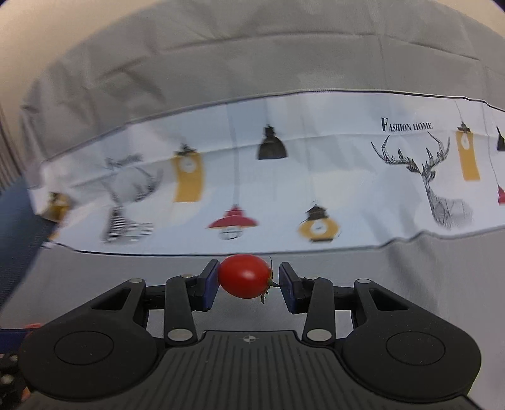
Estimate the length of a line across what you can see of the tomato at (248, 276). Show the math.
True span ≈ 2.6 cm
Edges: (244, 298), (253, 255)
Span in pixels = √((253 − 244)² + (298 − 255)²) = 44 px
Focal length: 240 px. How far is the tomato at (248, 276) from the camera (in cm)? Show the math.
Depth = focal length × true span ÷ span in pixels = 240 × 2.6 ÷ 44 = 14.2 cm
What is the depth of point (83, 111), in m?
0.412
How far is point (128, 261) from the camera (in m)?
0.328
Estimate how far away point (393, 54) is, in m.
0.343
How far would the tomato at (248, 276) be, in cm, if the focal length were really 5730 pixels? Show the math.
Depth = focal length × true span ÷ span in pixels = 5730 × 2.6 ÷ 44 = 338.6 cm
